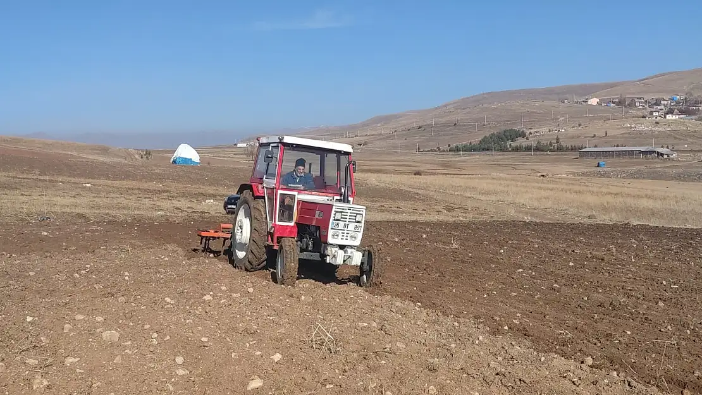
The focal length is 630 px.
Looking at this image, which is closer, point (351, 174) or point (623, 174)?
point (351, 174)

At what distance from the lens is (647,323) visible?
26.2 ft

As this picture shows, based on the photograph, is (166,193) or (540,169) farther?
(540,169)

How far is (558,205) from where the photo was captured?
28.5 meters

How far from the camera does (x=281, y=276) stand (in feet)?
28.2

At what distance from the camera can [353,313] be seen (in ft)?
24.4

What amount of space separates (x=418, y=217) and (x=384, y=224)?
3952 millimetres

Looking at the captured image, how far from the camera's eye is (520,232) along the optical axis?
17.1 m

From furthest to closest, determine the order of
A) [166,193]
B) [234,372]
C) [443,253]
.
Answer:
[166,193], [443,253], [234,372]

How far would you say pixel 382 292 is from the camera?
28.9 feet

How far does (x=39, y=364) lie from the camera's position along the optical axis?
17.0ft

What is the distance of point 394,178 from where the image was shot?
4516 centimetres

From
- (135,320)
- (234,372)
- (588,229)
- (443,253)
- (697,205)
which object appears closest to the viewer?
(234,372)

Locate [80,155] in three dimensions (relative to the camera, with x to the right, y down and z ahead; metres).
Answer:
(-19.74, -3.04, 45.81)

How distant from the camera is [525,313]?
27.0 ft

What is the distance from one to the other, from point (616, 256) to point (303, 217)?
7.60 m

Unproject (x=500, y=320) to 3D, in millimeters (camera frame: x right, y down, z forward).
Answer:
(1837, 1514, 7723)

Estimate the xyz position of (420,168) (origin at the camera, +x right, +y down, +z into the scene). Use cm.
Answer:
(807, -336, 7262)

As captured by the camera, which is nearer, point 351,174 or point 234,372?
point 234,372

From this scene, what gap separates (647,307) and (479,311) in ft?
8.64

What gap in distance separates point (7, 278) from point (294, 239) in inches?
148

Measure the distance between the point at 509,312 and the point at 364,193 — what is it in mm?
22561

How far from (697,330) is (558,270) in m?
3.66
